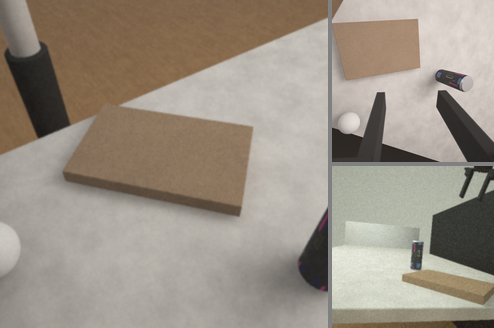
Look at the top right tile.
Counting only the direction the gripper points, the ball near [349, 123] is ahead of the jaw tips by 167 mm.
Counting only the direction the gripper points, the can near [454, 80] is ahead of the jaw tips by 230 mm.
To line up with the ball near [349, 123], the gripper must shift left.
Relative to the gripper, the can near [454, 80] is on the right.
